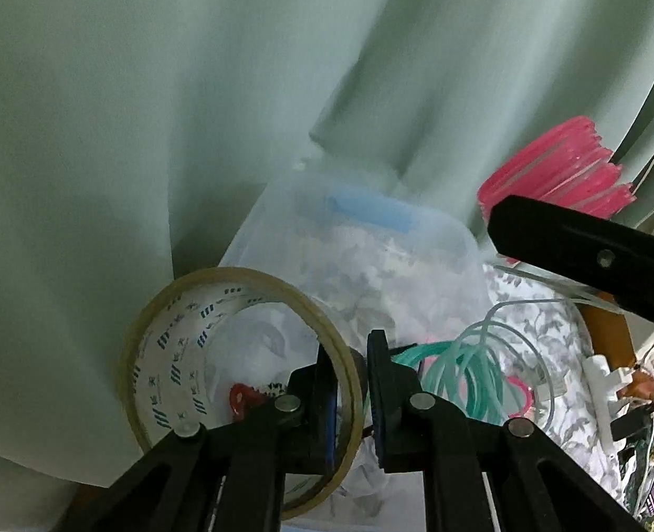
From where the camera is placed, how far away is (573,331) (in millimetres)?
470

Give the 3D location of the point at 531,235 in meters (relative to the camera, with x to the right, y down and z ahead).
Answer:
(0.055, -0.008, 0.074)

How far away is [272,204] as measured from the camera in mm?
279

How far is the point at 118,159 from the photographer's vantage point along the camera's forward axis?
18.7 cm

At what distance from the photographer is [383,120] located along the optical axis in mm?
376

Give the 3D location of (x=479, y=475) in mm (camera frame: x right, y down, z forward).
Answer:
(32, 46, 53)

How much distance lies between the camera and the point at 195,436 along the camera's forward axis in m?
0.07

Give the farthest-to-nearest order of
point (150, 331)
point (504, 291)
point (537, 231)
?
1. point (504, 291)
2. point (150, 331)
3. point (537, 231)

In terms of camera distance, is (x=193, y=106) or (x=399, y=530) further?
(x=193, y=106)

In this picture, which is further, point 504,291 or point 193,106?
point 504,291

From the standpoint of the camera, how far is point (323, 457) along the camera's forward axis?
0.225 feet

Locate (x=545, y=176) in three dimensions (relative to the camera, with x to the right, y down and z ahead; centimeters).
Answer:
(6.3, -2.6, 7.5)

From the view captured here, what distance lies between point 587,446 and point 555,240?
1.624 ft

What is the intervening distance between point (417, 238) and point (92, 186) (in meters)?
0.30

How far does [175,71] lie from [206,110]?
0.194 feet

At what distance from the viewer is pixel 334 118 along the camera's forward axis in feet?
1.33

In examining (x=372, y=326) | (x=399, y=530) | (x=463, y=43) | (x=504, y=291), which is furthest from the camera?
(x=504, y=291)

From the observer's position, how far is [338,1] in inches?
9.67

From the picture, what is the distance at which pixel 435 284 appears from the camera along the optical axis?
47.3cm

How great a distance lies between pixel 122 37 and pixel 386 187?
37.9 centimetres

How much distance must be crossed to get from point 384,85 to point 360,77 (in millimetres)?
33

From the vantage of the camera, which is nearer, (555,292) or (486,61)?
(486,61)

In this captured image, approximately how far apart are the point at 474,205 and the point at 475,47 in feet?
0.83
